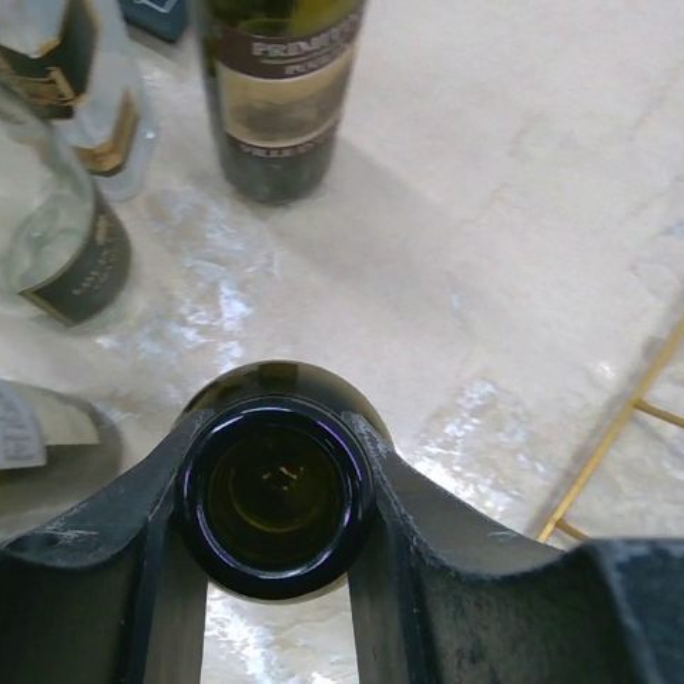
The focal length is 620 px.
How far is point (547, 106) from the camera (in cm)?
40.8
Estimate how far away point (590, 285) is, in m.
0.391
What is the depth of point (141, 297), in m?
0.384
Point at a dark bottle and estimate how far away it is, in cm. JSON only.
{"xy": [274, 485], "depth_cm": 10.8}
